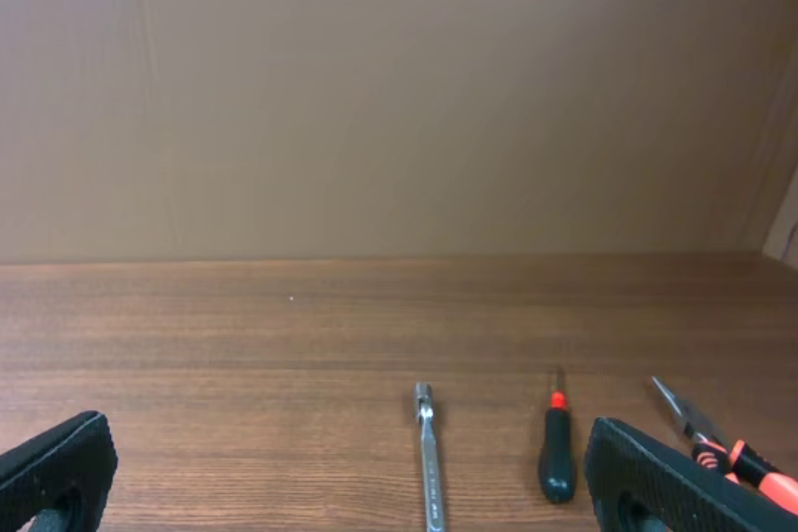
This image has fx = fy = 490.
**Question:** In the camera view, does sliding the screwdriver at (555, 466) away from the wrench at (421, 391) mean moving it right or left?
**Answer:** right

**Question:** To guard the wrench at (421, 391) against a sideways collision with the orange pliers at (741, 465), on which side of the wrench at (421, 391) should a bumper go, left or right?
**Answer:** right

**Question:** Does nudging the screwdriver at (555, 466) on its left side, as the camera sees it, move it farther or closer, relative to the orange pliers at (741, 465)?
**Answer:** closer

